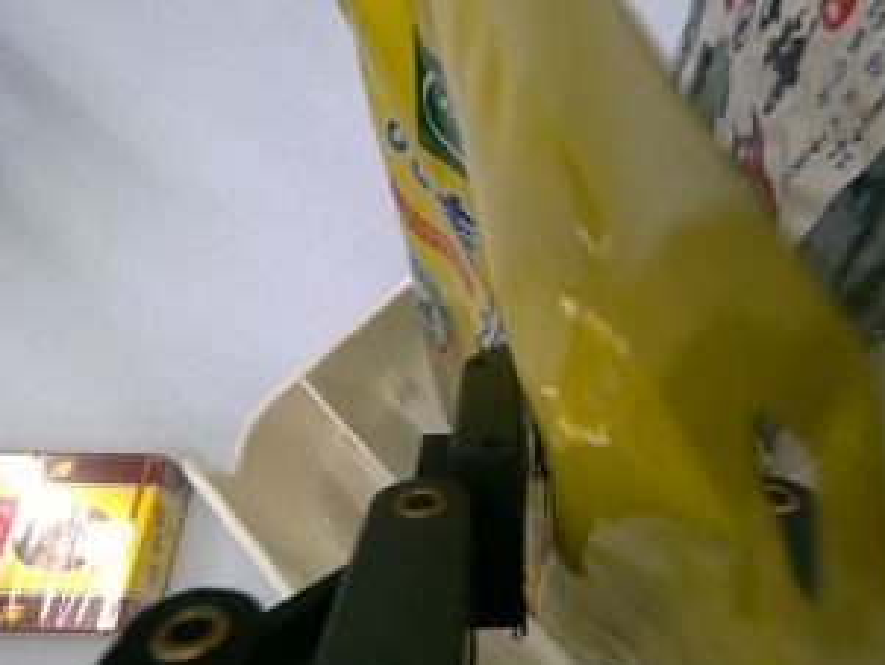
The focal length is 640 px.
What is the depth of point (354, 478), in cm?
22.3
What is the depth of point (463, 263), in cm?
11.2
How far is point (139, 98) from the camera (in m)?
0.341
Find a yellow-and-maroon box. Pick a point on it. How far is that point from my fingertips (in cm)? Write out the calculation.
Where the fingertips would meet: at (555, 390), depth ≈ 11.2 cm
Yellow-and-maroon box: at (27, 537), depth ≈ 21.3 cm
Forward = object depth − fingertip depth = 21.3 − 11.2 = 10.1 cm
Right of the fingertips ≈ -16.9 cm
Down from the fingertips ≈ 5.5 cm
Distance = √(forward² + right² + down²) = √(10.1² + (-16.9)² + 5.5²) = 20.4 cm
